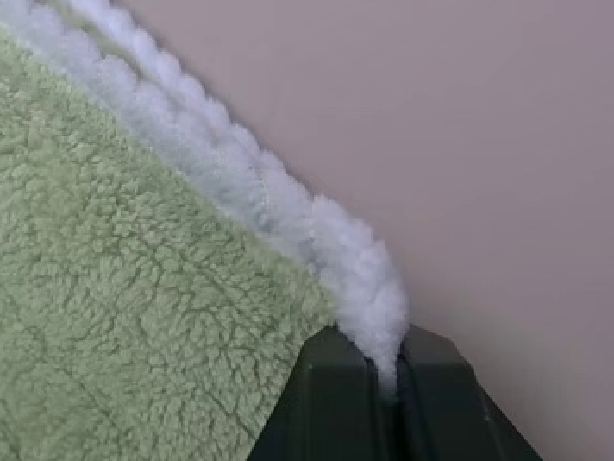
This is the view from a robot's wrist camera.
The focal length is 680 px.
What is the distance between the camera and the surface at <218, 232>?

3.9 inches

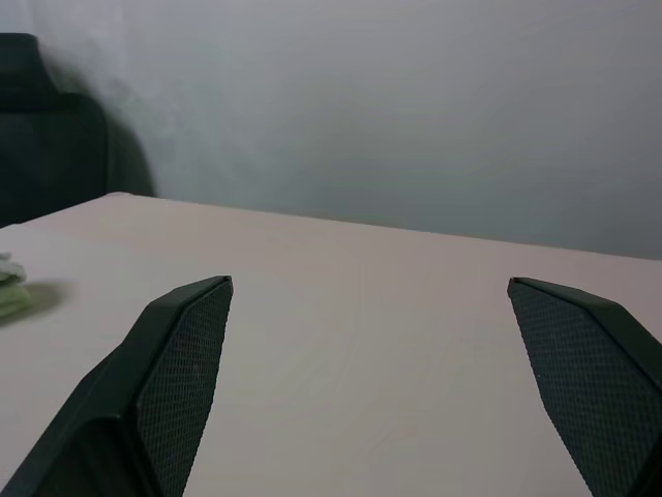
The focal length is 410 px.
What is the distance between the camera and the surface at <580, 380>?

2.9 inches

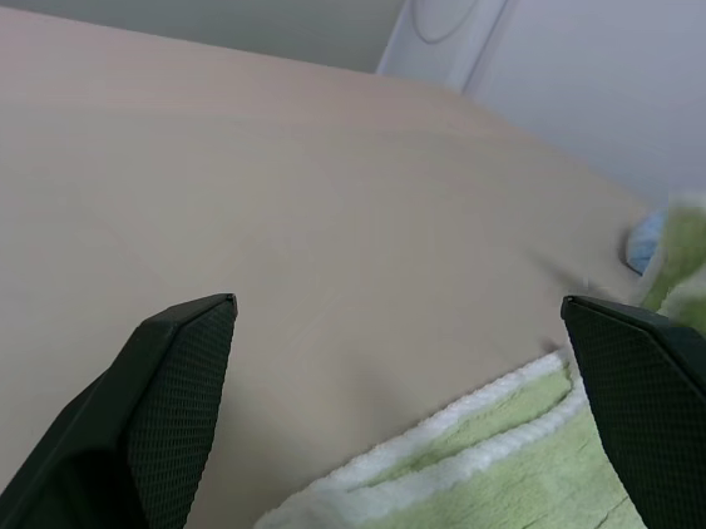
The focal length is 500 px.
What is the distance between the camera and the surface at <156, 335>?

2.9 inches

